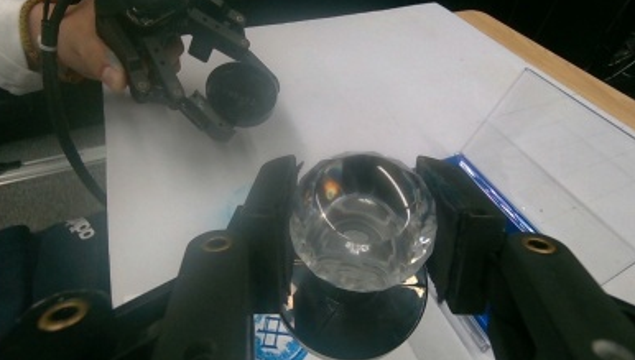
How far is point (x=129, y=196) located from point (x=621, y=153), in cm? A rough figure will do. Just the number. 34
Quick one: depth of point (x=237, y=35), in cm? A rough figure will do. Just the number. 29
Quick one: depth of point (x=91, y=240), in cm? A rough figure will do. Just the number. 31
Distance of point (x=111, y=268) from the lens, in cm? A rough figure will do. Just the number. 24
Estimate the distance from the camera to point (x=129, y=196). Use cm. A rough figure will do. Just the number. 28
How far from the camera would you say point (x=609, y=22) is, in cm? A rough figure will do. Just the number. 125
Is distance camera to point (x=621, y=153) smaller than 14 cm? Return a boolean. False
